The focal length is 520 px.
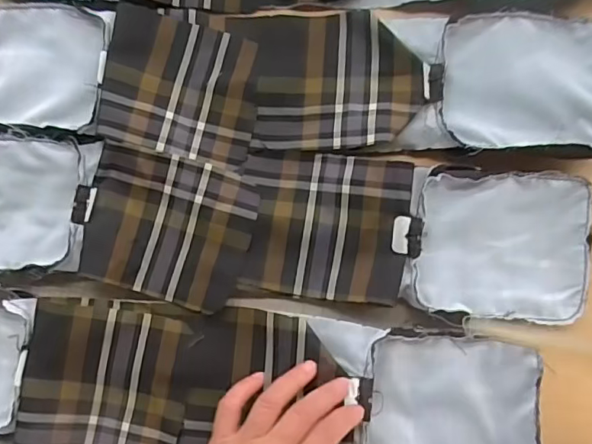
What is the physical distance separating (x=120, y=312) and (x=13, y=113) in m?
0.192

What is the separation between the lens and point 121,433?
0.417m

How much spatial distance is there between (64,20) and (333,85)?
0.239m

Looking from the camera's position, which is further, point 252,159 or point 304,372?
point 252,159

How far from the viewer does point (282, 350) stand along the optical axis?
42.0 cm

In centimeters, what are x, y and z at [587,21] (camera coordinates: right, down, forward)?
(22.7, -15.7, 42.3)

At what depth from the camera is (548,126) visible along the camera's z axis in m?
0.410

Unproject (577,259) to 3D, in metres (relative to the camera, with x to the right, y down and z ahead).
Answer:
(0.215, 0.029, 0.412)

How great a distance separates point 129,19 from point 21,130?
0.129 m

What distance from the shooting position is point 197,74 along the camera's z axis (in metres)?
0.439

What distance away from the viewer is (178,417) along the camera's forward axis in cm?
41.7

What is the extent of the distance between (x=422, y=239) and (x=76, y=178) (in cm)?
28.4

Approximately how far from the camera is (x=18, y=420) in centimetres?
40.3

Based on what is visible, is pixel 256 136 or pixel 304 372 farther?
pixel 256 136

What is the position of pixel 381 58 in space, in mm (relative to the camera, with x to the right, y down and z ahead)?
(69, -133, 431)

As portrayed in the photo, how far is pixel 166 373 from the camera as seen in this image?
418 millimetres

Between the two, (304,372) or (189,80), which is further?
(189,80)

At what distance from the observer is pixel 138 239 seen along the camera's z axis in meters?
0.423

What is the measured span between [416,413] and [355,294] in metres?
0.101

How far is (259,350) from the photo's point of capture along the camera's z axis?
424 mm

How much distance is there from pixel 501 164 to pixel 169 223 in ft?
0.880
